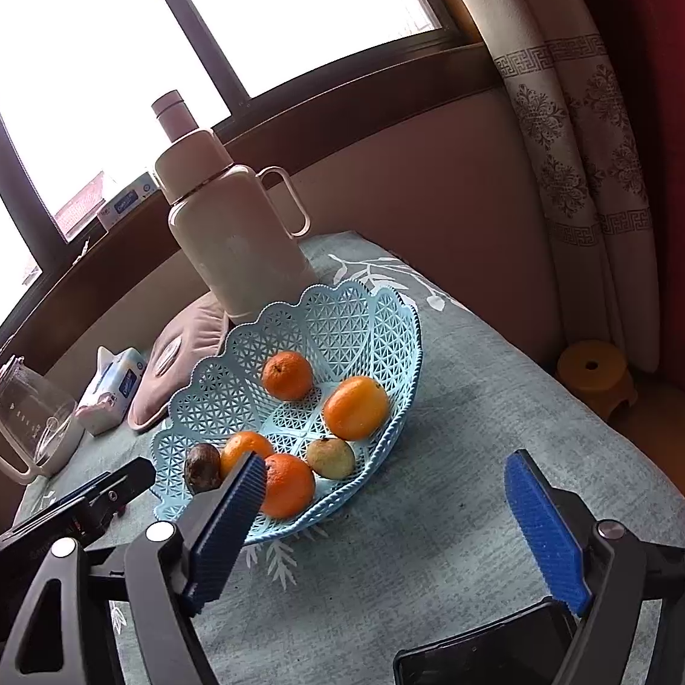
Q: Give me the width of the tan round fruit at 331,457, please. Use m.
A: 0.029 m
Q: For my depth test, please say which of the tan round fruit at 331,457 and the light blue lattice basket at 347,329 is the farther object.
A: The light blue lattice basket
